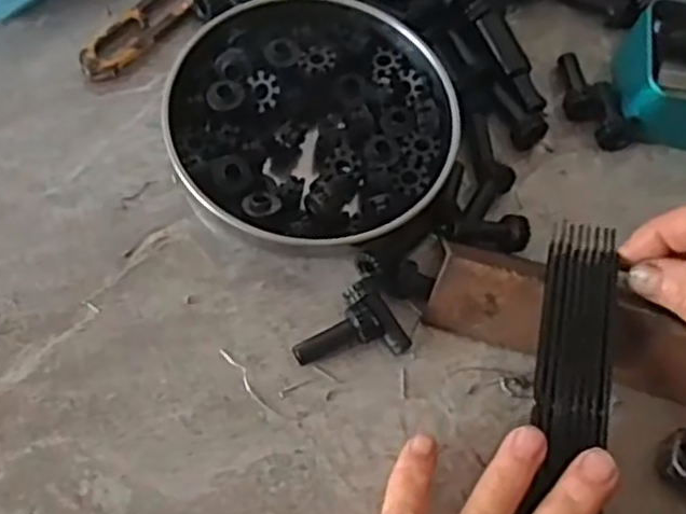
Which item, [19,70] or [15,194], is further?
[19,70]

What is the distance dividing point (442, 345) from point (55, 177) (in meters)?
0.205

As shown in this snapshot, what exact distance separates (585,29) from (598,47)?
0.53 inches

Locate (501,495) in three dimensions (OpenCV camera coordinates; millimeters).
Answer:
(62, 96, 307)

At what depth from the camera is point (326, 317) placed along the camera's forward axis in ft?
1.162

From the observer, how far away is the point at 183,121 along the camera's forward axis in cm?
37.1

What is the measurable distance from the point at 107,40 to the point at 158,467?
23.0 cm

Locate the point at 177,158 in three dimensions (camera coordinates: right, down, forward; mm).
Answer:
(-78, -46, 349)

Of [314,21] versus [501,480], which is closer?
[501,480]

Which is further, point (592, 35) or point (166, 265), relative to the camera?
point (592, 35)

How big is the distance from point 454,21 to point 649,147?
0.403 ft

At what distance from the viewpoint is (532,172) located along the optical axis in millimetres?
409

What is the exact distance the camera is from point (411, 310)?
36.1 centimetres

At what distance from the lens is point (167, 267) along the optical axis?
0.352m

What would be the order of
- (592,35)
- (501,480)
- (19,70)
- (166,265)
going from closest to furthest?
(501,480) < (166,265) < (19,70) < (592,35)

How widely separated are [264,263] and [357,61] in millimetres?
120

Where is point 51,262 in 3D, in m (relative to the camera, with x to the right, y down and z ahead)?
(-0.138, 0.002, 0.342)

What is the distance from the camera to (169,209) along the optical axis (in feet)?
1.199

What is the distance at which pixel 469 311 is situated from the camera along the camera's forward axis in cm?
36.8

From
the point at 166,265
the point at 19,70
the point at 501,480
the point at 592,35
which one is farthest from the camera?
the point at 592,35

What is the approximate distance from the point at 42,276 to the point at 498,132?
0.798 ft

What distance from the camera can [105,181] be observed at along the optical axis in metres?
0.368

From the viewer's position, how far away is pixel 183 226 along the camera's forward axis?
36.3cm
